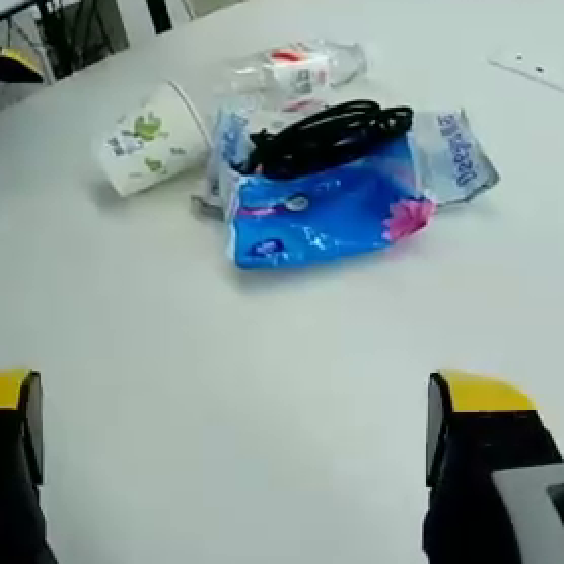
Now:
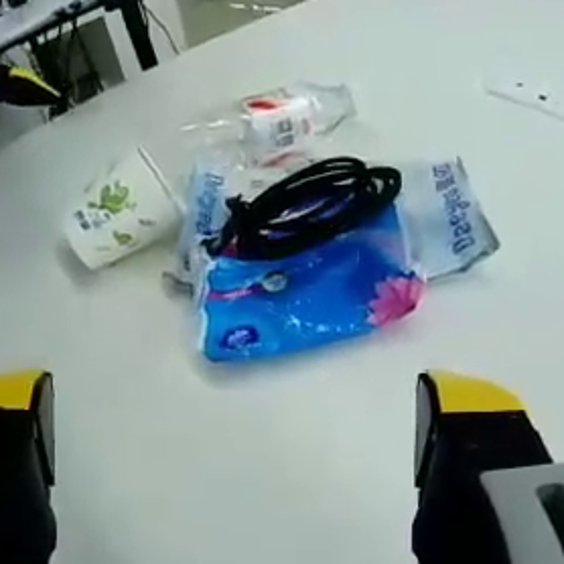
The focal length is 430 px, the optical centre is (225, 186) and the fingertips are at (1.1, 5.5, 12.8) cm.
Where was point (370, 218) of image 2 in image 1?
[384, 148]
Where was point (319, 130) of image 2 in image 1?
[333, 83]
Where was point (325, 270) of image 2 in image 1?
[343, 193]
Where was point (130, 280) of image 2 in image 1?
[160, 205]
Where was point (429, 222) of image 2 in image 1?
[436, 159]
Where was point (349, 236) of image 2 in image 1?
[365, 162]
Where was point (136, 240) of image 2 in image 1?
[167, 168]
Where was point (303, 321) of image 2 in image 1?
[324, 235]
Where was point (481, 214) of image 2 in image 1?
[483, 153]
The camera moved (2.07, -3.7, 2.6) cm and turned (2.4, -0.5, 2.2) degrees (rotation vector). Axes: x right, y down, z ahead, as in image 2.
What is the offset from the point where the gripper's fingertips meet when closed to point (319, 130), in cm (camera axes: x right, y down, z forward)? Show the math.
Match in image 1: (333, 83)
Lens distortion: too large to triangulate
Estimated depth ≈ 36.3 cm
Right of the camera ≈ 8.2 cm
Down from the camera ≈ -4.8 cm
From the fingertips = (right, down, depth) − fingertips = (8.2, -4.8, 36.3) − (1.1, 5.5, 12.8) = (7.1, -10.3, 23.5) cm
Between the fingers? no
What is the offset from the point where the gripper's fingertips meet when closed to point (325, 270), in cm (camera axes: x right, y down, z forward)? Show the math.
Match in image 1: (343, 193)
Lens distortion: small
With the camera's turn undone = (343, 193) rotated by (-2.4, 0.5, -2.2) degrees = (348, 206)
Parallax in y = 206 − 270 = -64 px
Pixels from centre = 206 − 186 = 20 px
Depth = (focal length × move down − pixels from centre × move ahead) / parallax = (430 × (-3.7) − 20 × 2.6) / (-64) = (-1591 − 52) / (-64) = -1643 / (-64) = 25.7 cm
Right of the camera ≈ 6.2 cm
Down from the camera ≈ 5.2 cm
From the fingertips = (right, down, depth) − fingertips = (6.2, 5.2, 25.7) − (1.1, 5.5, 12.8) = (5.1, -0.3, 12.9) cm
Between the fingers? no
